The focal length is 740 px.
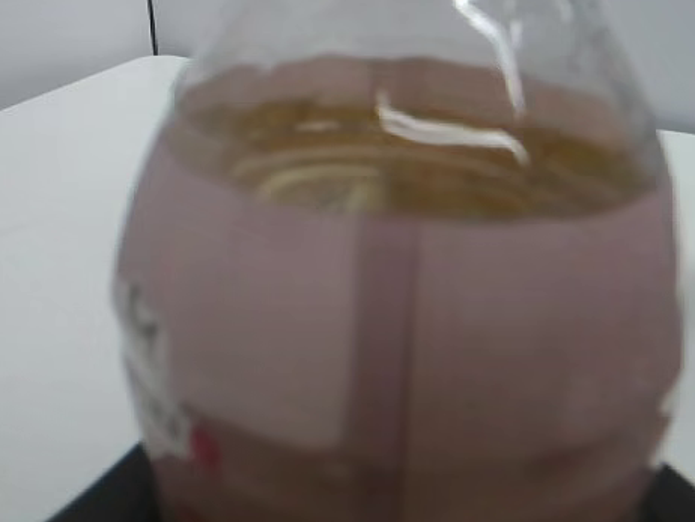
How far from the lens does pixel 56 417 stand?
274 mm

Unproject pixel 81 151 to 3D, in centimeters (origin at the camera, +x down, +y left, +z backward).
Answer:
(-7.2, 17.3, -48.7)

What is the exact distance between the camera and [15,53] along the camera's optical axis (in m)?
0.59

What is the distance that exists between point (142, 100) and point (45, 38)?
109mm

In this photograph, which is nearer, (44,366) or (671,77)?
(44,366)

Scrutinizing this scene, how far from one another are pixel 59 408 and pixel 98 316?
0.190 ft

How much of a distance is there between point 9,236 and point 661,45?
1.480ft

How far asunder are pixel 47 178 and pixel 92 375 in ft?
0.65

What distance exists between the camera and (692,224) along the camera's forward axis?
41.0 cm

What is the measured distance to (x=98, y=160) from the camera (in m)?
0.48

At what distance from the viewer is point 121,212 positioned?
41.3 centimetres

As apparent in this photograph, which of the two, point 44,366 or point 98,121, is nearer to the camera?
point 44,366

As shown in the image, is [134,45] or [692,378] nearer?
[692,378]

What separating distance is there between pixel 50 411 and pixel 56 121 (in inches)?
12.22

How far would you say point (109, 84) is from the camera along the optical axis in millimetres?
606

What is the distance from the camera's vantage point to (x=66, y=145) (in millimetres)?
493

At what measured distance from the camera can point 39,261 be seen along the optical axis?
1.208ft

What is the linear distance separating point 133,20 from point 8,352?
0.46m

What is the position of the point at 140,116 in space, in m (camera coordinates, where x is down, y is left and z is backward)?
(-0.106, 0.151, -0.542)

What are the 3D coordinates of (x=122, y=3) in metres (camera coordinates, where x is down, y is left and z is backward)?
(-0.231, 0.201, -0.661)

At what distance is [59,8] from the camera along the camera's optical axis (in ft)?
2.00
